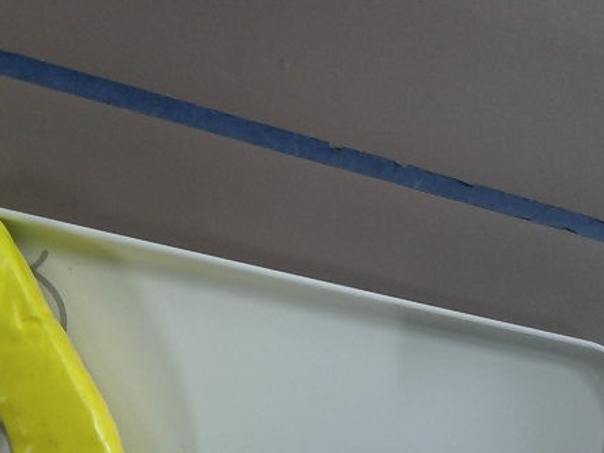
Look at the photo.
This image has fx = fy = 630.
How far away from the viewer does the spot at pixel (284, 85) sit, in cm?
27.4
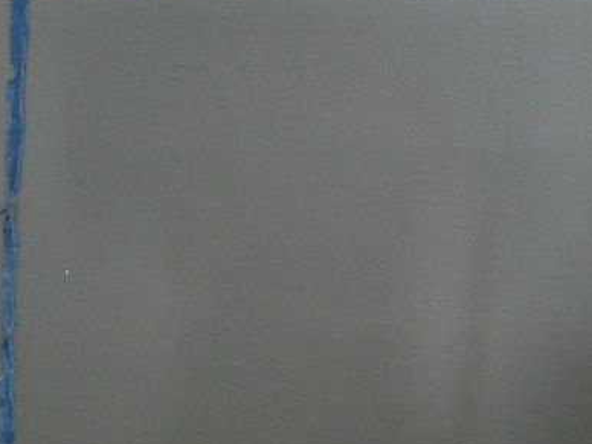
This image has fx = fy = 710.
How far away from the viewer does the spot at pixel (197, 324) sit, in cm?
33.5
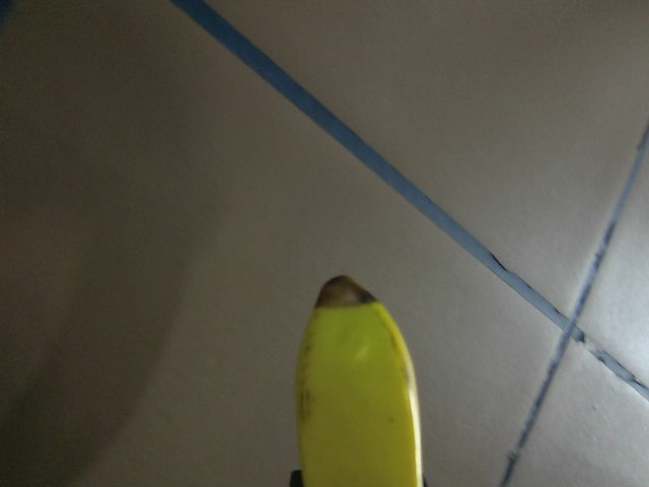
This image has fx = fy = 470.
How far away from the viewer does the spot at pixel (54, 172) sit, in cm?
19.5
